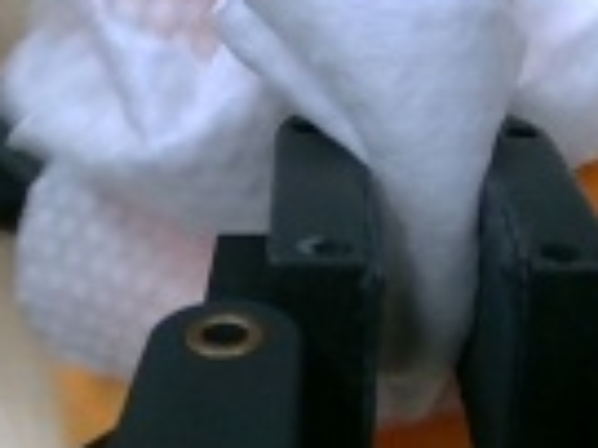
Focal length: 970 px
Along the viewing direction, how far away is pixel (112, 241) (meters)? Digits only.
0.101
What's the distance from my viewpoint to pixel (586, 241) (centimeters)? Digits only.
7.7
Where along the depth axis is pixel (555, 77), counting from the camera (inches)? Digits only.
4.0
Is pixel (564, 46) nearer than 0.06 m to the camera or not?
no
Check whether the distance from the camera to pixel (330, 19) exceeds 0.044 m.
yes
